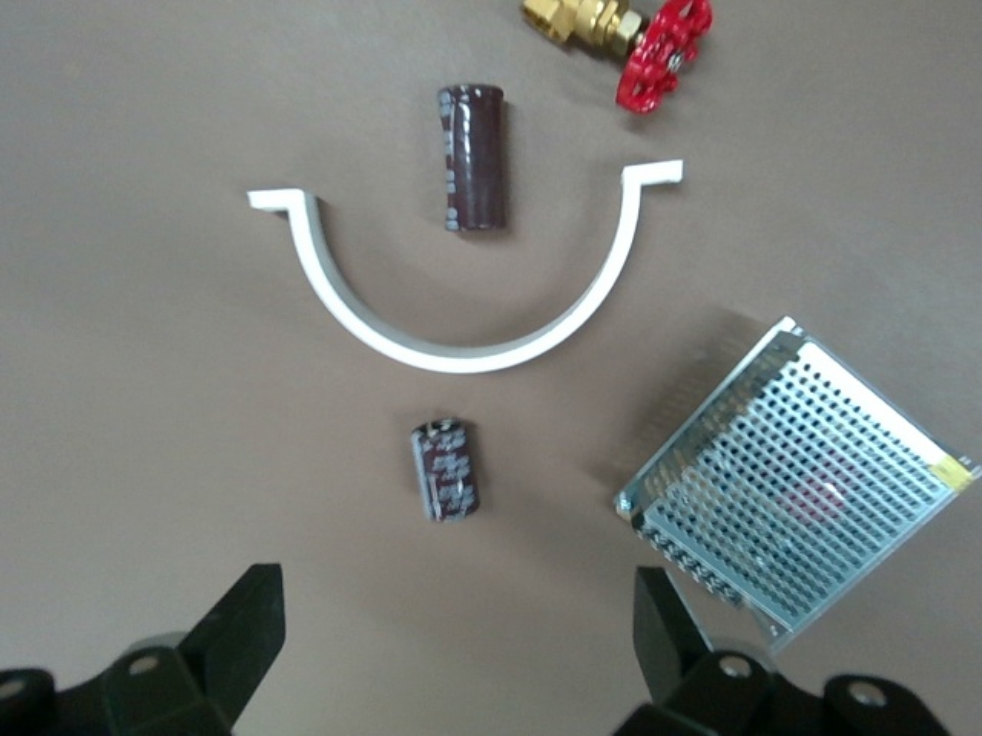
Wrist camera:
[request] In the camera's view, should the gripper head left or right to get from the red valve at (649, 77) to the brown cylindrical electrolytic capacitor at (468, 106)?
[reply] left
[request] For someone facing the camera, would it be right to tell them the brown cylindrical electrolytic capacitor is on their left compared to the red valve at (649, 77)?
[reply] no
